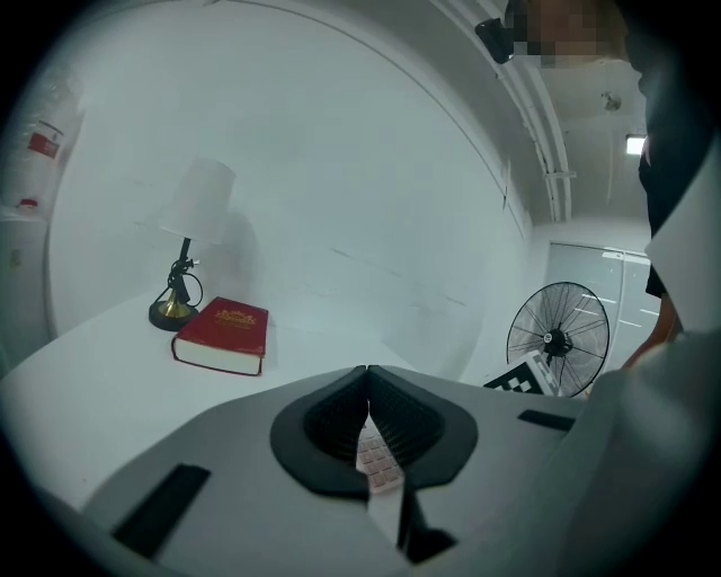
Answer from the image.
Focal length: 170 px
depth at the spot at pixel [254, 300] (cm) = 48.7
depth at the spot at pixel [344, 138] (cm) = 51.5
depth at the spot at pixel [299, 367] (cm) = 36.5
depth at the spot at pixel [365, 231] (cm) = 62.9
depth at the spot at pixel [358, 291] (cm) = 66.1
depth at the spot at pixel [275, 274] (cm) = 50.7
the spot at pixel [415, 205] distance from viewpoint (cm) = 71.8
distance the spot at pixel [299, 367] to the spot at pixel [415, 205] (cm) = 77.0
